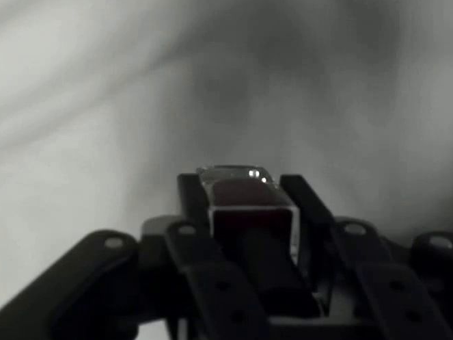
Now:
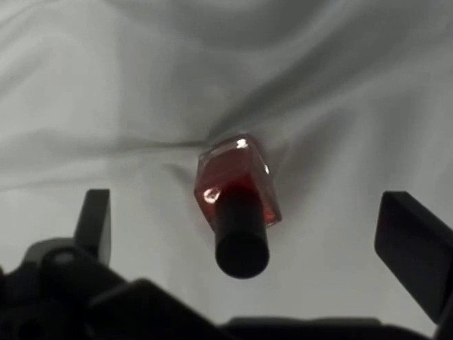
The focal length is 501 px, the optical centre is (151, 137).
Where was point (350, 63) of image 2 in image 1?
out of view
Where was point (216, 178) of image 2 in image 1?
moved
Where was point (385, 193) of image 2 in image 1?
on the gripper
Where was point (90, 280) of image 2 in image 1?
on the gripper
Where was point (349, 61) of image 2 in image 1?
out of view
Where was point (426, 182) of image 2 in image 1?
out of view
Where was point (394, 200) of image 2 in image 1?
on the gripper
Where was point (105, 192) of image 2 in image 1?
on the gripper
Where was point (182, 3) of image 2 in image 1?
out of view
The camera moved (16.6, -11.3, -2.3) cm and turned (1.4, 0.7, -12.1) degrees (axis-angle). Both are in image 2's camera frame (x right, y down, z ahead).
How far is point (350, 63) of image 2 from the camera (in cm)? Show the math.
Match in image 1: out of view, so can't triangulate
Depth by eye ≈ 21.2 cm
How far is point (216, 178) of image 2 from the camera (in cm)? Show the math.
Match in image 1: it moved, so can't triangulate
Depth by eye ≈ 19.2 cm
